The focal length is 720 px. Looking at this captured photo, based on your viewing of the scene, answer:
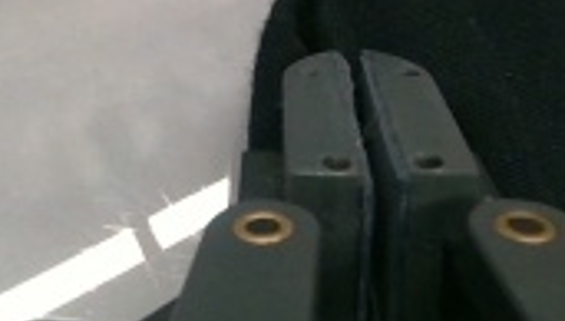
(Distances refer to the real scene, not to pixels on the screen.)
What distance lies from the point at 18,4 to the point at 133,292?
2.41 inches

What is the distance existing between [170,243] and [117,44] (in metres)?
0.04

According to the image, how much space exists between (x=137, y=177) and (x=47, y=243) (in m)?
0.02

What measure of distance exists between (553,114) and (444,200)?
2.56 inches

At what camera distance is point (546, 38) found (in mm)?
139

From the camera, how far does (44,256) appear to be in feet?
0.40

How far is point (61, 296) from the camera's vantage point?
0.12 m

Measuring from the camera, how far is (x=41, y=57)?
0.13m

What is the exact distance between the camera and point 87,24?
0.454 ft

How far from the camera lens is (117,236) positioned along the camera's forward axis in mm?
123

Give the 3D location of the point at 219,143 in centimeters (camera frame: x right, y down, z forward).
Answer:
(-1.2, -0.3, 13.3)

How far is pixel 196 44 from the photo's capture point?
0.460 ft

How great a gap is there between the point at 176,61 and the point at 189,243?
1.42 inches

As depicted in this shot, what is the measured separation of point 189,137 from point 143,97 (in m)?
0.01

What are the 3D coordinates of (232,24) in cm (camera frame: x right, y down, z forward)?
(-1.0, -2.8, 14.3)

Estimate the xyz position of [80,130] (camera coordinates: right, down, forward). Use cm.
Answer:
(-3.7, -0.6, 13.0)

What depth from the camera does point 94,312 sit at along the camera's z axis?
118mm

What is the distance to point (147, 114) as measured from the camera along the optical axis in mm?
133
